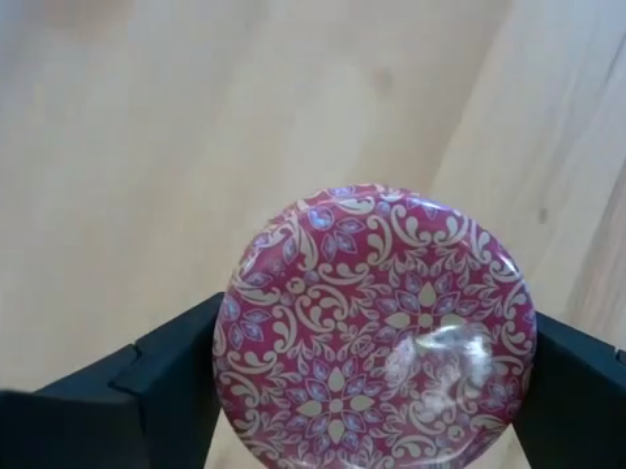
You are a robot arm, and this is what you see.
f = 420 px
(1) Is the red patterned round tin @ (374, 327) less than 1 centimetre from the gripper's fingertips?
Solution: no
